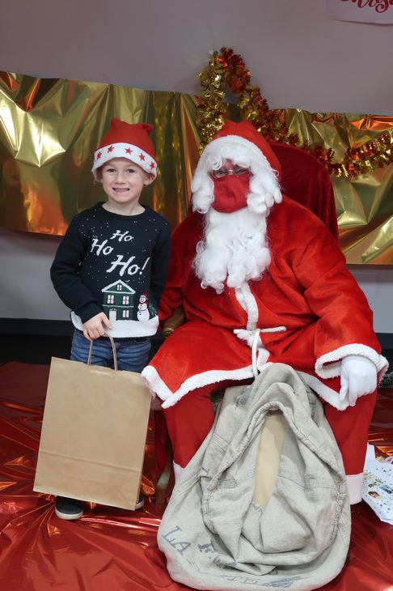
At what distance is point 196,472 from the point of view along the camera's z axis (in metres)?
1.96

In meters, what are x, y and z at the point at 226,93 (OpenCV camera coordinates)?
(0.17, -1.12, 3.64)

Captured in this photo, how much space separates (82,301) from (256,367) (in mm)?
600

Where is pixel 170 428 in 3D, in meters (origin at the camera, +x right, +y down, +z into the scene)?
(-0.08, 0.42, 2.07)

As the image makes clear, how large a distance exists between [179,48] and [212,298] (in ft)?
6.18

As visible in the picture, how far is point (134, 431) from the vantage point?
198cm

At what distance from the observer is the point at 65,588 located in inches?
68.8

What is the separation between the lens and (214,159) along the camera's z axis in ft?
7.29

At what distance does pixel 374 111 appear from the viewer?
371 cm

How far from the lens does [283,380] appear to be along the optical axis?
6.60 feet

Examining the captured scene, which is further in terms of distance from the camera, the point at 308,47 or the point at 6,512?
the point at 308,47

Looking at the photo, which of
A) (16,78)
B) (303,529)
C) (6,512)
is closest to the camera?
(303,529)

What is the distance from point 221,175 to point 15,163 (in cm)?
169

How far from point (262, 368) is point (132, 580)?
75cm

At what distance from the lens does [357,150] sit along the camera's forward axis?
3.60 m

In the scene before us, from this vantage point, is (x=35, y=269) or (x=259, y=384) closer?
(x=259, y=384)

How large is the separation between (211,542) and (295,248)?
0.99 m

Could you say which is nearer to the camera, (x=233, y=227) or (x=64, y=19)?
(x=233, y=227)

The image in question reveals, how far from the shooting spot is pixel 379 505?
2.17m

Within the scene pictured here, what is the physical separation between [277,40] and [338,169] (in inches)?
30.8

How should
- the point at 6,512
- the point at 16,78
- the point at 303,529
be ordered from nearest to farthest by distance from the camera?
the point at 303,529
the point at 6,512
the point at 16,78

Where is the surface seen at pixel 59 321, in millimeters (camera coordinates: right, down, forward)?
(-836, 155, 4000)

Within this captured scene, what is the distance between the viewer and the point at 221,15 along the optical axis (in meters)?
3.57
